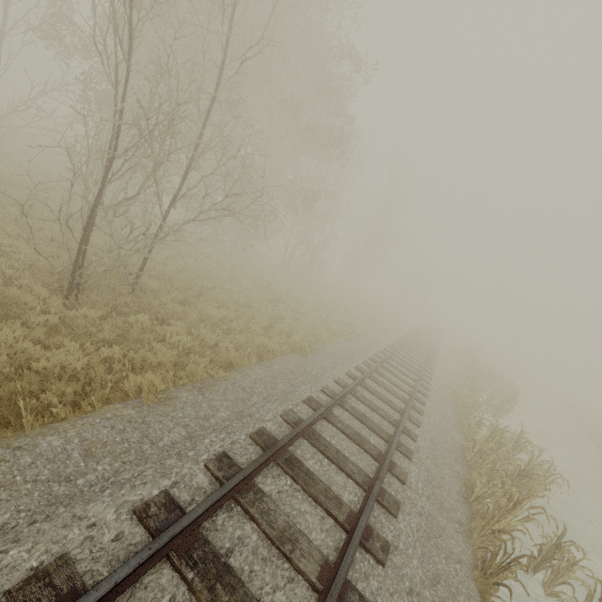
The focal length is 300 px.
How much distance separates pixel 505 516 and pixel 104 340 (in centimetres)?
833

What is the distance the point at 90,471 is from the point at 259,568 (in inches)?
84.5

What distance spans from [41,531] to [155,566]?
3.41ft

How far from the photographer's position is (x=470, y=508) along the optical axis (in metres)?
6.60

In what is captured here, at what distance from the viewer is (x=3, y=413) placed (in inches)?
153

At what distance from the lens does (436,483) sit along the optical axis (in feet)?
21.5

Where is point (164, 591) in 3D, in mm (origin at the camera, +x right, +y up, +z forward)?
(-1210, -2566, 2662)

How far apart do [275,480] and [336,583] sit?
1.43 metres

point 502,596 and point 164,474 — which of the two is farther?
point 502,596

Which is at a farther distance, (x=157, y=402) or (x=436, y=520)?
(x=436, y=520)

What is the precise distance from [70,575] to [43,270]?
620 centimetres

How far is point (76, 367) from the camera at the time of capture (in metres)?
4.61

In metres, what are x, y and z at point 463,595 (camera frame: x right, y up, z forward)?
(2.32, -4.21, 4.30)

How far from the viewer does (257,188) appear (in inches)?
655

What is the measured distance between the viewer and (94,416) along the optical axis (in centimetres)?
417

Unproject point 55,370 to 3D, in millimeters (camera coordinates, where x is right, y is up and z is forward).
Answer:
(-3571, -1008, 4387)

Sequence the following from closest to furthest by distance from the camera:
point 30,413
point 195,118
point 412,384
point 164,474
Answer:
point 164,474, point 30,413, point 412,384, point 195,118

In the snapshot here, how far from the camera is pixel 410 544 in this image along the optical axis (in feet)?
14.8

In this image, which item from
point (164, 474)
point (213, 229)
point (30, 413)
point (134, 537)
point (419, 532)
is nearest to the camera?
point (134, 537)

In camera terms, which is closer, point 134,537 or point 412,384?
point 134,537

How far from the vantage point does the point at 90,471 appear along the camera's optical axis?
3404 mm

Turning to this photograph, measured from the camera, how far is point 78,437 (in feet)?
12.2

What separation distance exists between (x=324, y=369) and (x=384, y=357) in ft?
13.3
